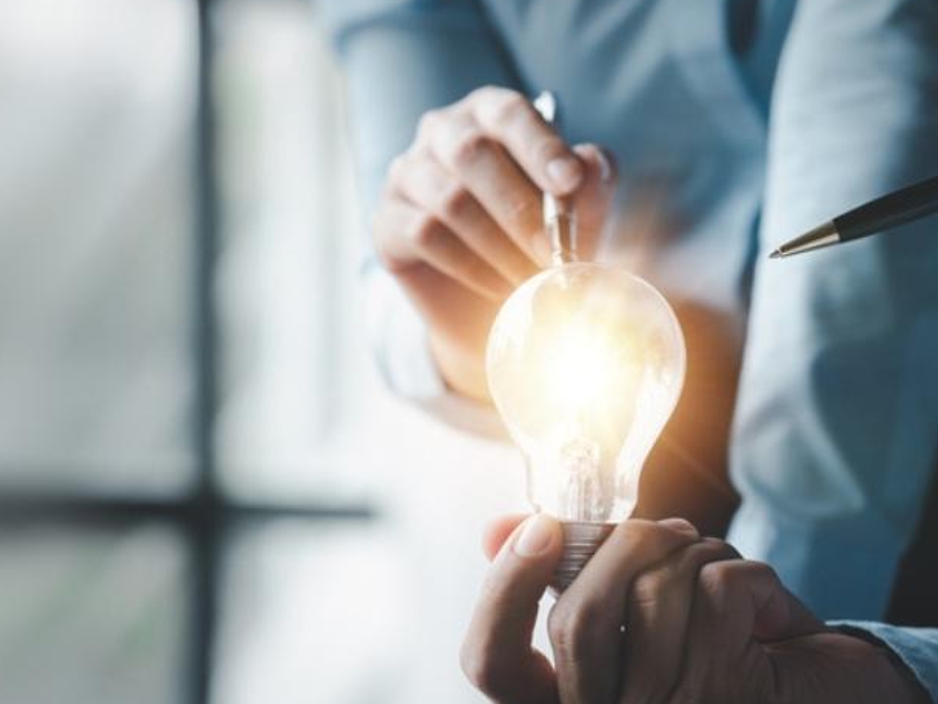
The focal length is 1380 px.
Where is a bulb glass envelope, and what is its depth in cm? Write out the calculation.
Location: (586, 385)
Opposite edges: (582, 521), (589, 264)
Span in pixels = sqrt((589 - 582)^2 + (521 - 264)^2) = 257 px
Actual span: about 8.1 cm
Distance = focal length * actual span / span in pixels = 1380 * 8.1 / 257 = 43.5 cm
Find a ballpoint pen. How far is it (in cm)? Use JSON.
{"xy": [934, 194], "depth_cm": 38.4}
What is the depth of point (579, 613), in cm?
34.9
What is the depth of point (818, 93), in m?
0.579
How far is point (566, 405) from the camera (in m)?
0.437
